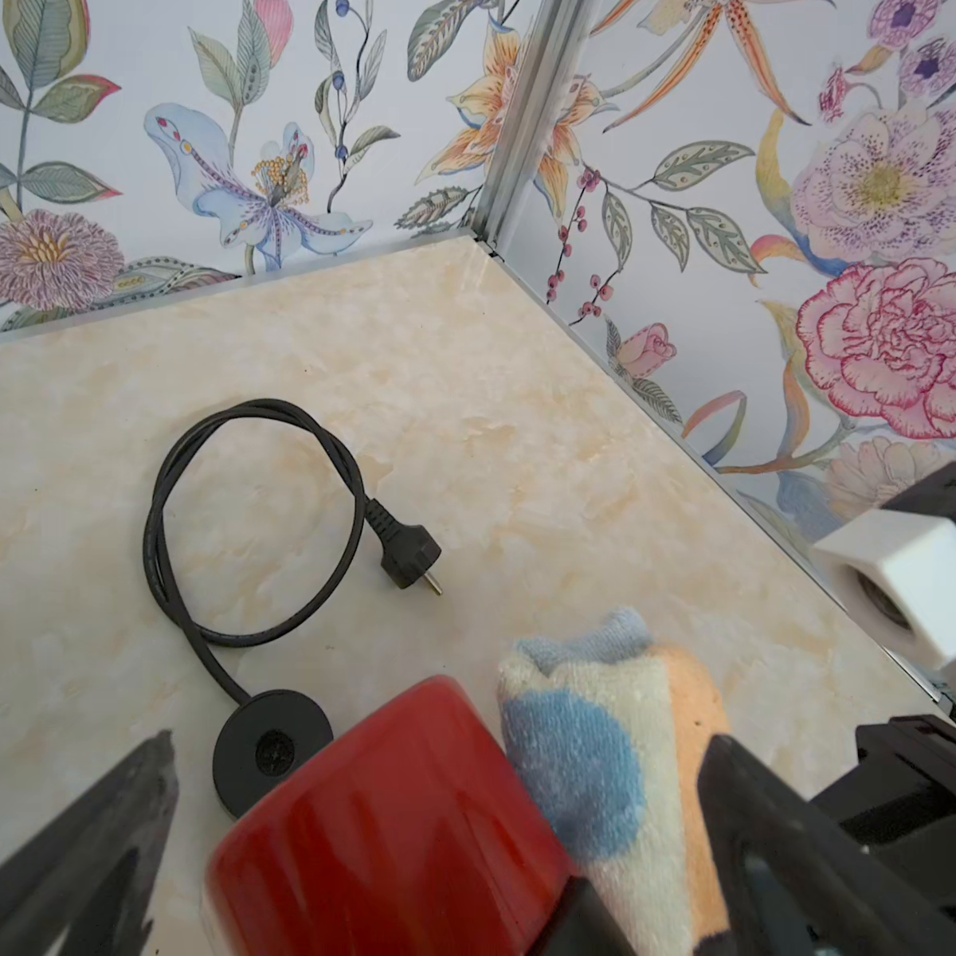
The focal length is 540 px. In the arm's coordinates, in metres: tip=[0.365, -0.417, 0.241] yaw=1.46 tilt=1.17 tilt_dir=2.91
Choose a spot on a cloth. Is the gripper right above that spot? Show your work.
Cloth: at (610, 702)
Where the gripper would land: (406, 799)
Offset right in the picture ~ 0.054 m
Offset up in the picture ~ 0.022 m
Picture right, in the arm's axes = (cos(yaw), sin(yaw)) = (cos(1.46), sin(1.46)) = (0.111, 0.994)
Picture up, in the arm's axes = (-sin(yaw), cos(yaw)) = (-0.994, 0.111)
Move = offset right * picture right + offset up * picture up = 0.054 * (0.111, 0.994) + 0.022 * (-0.994, 0.111) = (-0.016, 0.056) m
Goal = tip + move = (0.365, -0.417) + (-0.016, 0.056) = (0.349, -0.361) m
Distance to move = sqrt((-0.016)**2 + 0.056**2) = 0.058 m
Lined up (within 0.02 m)? 0.058 >= 0.02, so no
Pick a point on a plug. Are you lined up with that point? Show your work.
Plug: at (409, 546)
Where the gripper would land: (406, 799)
Offset right in the picture ~ 0.033 m
Offset up in the picture ~ 0.160 m
Picture right, in the arm's axes = (cos(yaw), sin(yaw)) = (cos(1.46), sin(1.46)) = (0.111, 0.994)
Picture up, in the arm's axes = (-sin(yaw), cos(yaw)) = (-0.994, 0.111)
Move = offset right * picture right + offset up * picture up = 0.033 * (0.111, 0.994) + 0.160 * (-0.994, 0.111) = (-0.155, 0.051) m
Goal = tip + move = (0.365, -0.417) + (-0.155, 0.051) = (0.210, -0.366) m
Distance to move = sqrt((-0.155)**2 + 0.051**2) = 0.163 m
Lined up (within 0.02 m)? 0.163 >= 0.02, so no
